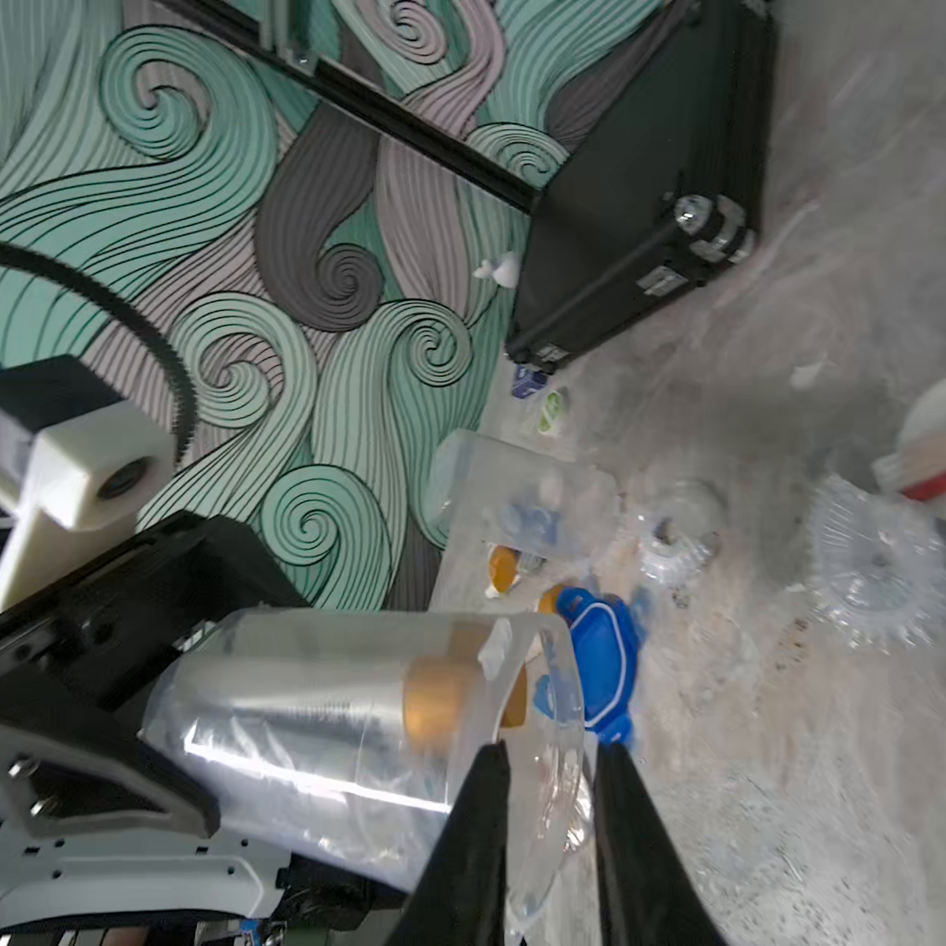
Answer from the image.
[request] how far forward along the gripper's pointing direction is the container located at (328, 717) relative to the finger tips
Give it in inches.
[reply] Close to 2.0 in.
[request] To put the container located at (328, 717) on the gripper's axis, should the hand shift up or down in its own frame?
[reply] Move the gripper down.
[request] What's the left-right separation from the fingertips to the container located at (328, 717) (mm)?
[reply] 66 mm left.
